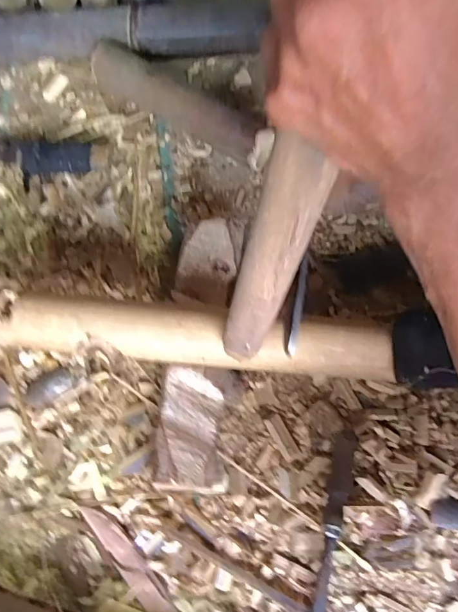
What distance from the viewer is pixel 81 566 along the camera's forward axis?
0.482 m

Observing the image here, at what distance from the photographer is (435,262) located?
9.38 inches

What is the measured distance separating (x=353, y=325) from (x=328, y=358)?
1.81 inches

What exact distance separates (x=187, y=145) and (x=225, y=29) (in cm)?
15.8

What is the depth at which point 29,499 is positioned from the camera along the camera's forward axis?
50.6cm

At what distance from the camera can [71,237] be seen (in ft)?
2.046

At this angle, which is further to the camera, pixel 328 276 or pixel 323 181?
pixel 328 276

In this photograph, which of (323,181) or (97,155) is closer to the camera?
(323,181)

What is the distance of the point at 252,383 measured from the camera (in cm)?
55.9

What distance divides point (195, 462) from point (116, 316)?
0.578 feet

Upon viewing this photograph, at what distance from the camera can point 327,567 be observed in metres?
0.496

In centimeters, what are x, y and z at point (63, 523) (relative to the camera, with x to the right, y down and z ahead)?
(-19.6, 25.9, 50.0)

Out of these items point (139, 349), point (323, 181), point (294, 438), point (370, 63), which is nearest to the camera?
point (370, 63)

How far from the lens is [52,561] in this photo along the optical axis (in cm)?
48.5

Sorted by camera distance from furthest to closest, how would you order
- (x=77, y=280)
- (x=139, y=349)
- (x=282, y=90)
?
(x=77, y=280), (x=139, y=349), (x=282, y=90)

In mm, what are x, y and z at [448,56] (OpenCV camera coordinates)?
(80, -89, 197)

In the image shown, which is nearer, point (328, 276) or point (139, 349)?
point (139, 349)

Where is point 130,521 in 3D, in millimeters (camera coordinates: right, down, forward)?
(-115, 256, 503)

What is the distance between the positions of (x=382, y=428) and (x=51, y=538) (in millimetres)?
409

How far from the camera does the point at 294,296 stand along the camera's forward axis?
436 millimetres

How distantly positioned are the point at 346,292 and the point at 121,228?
0.306 metres

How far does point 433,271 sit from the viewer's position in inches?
9.49

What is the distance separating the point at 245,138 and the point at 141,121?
16.5cm
